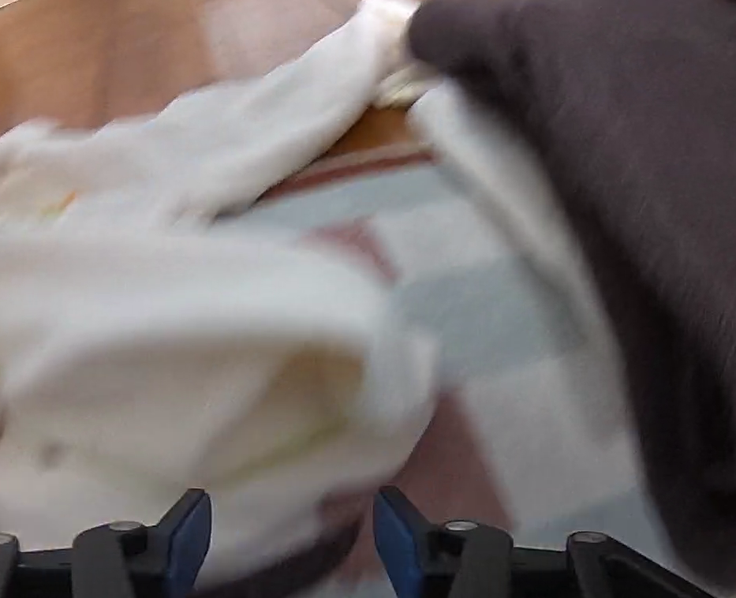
**Where in the image do you see any blanket, and how far from the camera (in cm)?**
(x=495, y=330), 26 centimetres

**Can you tell how far the spot at (x=561, y=412) is from the camera? No need to be exact. Use a full sentence.**
Measured from the camera, the spot at (x=561, y=412) is 23 centimetres away.

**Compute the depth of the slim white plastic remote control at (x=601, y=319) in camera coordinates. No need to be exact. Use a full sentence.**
I can't find the slim white plastic remote control in this picture.

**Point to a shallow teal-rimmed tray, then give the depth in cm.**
The camera can't see the shallow teal-rimmed tray from here.

